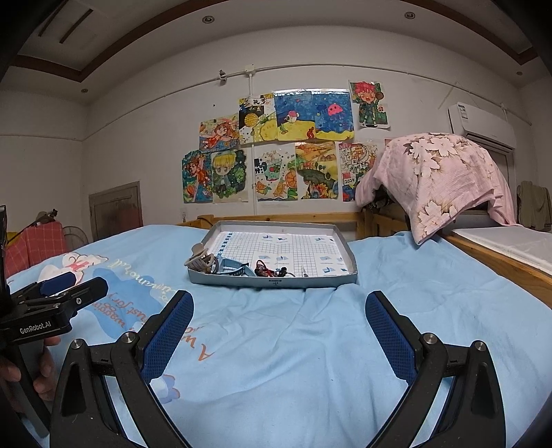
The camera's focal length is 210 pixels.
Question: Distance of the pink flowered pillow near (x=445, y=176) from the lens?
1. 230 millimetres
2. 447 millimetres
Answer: 2. 447 millimetres

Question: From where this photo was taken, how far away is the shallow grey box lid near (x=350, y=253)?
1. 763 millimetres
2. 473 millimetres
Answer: 2. 473 millimetres

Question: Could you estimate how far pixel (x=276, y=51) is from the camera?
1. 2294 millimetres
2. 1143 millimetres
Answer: 2. 1143 millimetres

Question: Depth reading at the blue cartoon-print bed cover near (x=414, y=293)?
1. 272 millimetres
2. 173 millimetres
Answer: 1. 272 millimetres

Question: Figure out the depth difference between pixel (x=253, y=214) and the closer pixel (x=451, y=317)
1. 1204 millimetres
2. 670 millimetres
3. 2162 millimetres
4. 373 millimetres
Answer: 1. 1204 millimetres

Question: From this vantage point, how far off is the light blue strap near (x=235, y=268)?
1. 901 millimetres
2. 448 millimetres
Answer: 2. 448 millimetres

